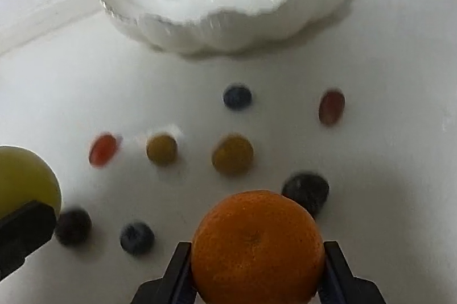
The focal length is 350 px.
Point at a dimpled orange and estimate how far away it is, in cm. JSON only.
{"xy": [256, 246], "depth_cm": 9.8}
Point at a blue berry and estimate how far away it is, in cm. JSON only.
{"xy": [136, 238], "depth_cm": 20.1}
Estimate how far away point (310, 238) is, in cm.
10.3
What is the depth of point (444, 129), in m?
0.240
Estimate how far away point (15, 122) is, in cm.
32.1
